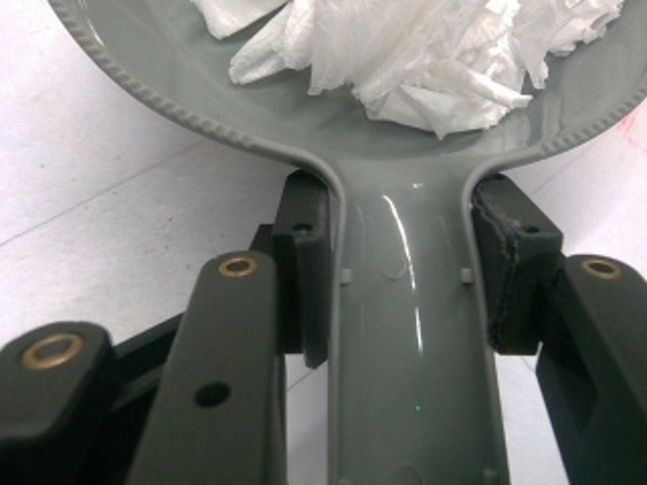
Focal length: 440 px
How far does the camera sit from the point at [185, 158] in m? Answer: 0.167 m
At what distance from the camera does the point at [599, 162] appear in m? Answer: 0.176 m
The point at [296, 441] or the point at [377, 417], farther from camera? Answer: The point at [296, 441]
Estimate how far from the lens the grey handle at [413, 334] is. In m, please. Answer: 0.080 m
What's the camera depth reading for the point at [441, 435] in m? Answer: 0.072 m
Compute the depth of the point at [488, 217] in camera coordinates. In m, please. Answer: 0.080 m
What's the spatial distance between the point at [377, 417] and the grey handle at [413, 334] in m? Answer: 0.016 m
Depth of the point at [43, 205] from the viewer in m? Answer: 0.157 m
